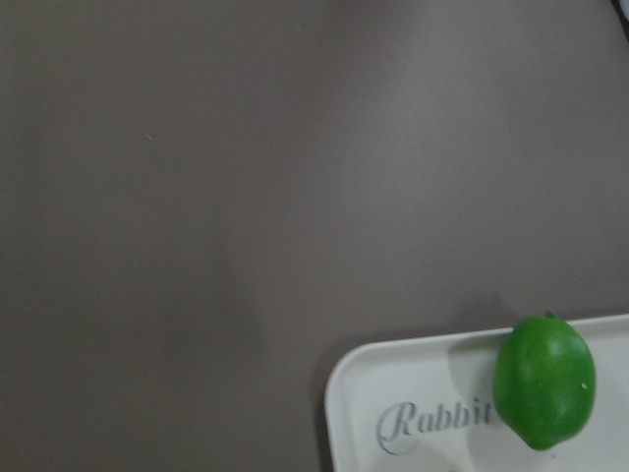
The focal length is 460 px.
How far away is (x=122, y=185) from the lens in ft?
0.990

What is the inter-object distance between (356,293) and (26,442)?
0.206m

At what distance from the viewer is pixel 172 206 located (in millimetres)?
301

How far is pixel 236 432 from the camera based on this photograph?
0.264m

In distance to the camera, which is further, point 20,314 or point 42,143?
point 42,143

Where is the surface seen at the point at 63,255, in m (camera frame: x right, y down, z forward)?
(-0.156, 0.010, 0.283)

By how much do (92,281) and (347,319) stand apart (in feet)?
0.522

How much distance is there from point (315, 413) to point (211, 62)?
0.838 feet

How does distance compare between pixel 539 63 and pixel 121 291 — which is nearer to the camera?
pixel 121 291

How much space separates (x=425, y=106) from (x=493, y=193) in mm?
83

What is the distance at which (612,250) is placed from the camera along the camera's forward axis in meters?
0.328

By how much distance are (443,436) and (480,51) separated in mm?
292

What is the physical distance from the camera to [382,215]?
316 millimetres

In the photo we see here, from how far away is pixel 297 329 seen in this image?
11.25 inches

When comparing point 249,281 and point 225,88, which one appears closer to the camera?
point 249,281

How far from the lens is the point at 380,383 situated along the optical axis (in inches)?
11.02

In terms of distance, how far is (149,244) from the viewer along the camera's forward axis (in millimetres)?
292

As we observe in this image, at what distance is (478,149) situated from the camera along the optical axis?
0.341 metres

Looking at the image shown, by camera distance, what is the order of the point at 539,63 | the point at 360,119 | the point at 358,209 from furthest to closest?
the point at 539,63 > the point at 360,119 > the point at 358,209

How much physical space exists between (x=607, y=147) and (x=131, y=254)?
0.360 m

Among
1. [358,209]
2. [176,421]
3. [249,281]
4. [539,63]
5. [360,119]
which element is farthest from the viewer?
[539,63]

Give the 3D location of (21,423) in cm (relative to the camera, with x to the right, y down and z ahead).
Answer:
(-16.3, 10.3, 25.3)

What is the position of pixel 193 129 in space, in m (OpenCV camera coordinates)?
(-0.085, -0.077, 0.320)
